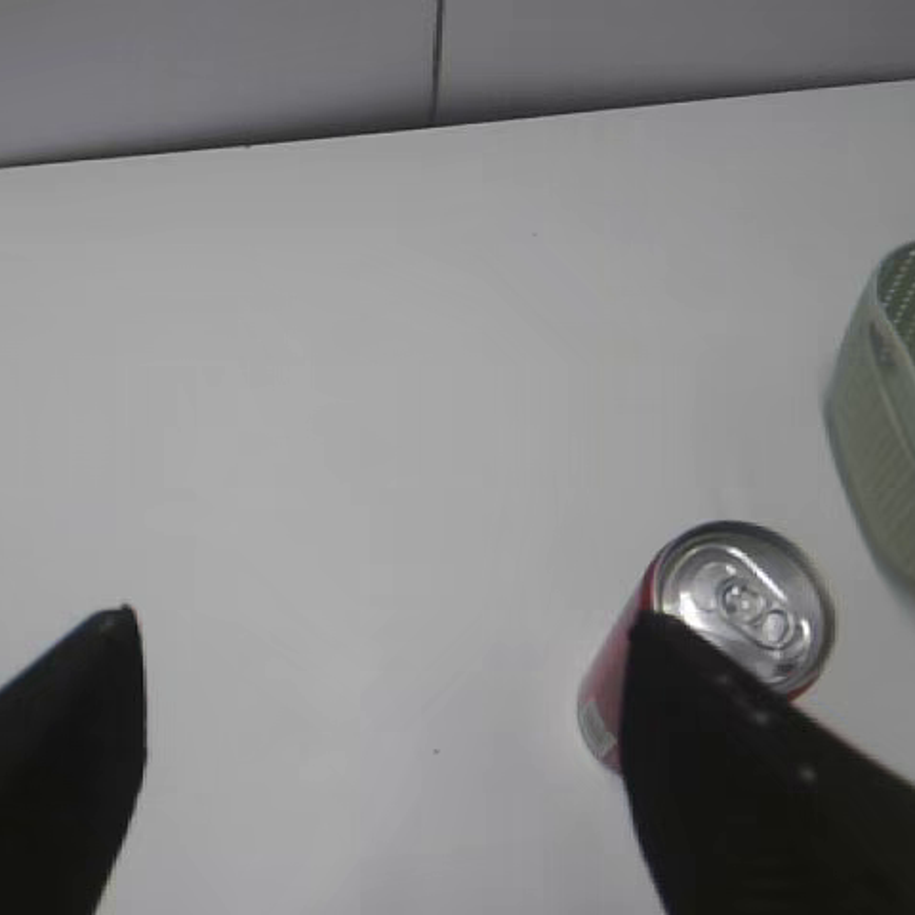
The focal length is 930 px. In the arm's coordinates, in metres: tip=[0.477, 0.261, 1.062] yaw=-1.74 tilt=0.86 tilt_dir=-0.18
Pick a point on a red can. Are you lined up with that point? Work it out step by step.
Red can: pixel (731, 580)
Going straight down, the gripper lands at: (359, 865)
Gap right in the picture ≈ 0.116 m
Gap up in the picture ≈ 0.075 m
Picture right, in the arm's axes = (cos(yaw), sin(yaw)) = (cos(-1.74), sin(-1.74)) = (-0.168, -0.986)
Picture up, in the arm's axes = (-sin(yaw), cos(yaw)) = (0.986, -0.168)
Move = gap right * picture right + gap up * picture up = 0.116 * (-0.168, -0.986) + 0.075 * (0.986, -0.168) = (0.054, -0.127) m
New position = tip + move = (0.477, 0.261) + (0.054, -0.127) = (0.531, 0.134) m
Distance to move = sqrt(0.054^2 + (-0.127)^2) = 0.138 m
Lined up (within 0.02 m)? 0.138 >= 0.02, so no
